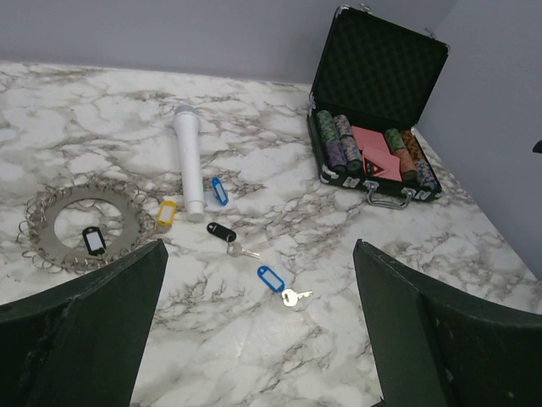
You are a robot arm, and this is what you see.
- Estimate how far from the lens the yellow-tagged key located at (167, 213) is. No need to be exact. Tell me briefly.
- Approximately 0.50m.
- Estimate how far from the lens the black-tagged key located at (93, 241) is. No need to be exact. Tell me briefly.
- Approximately 0.44m.
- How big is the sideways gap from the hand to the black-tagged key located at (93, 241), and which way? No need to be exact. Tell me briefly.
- Probably 0.23m left.
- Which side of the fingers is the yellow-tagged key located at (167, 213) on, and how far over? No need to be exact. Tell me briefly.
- It comes to 0.15m left.
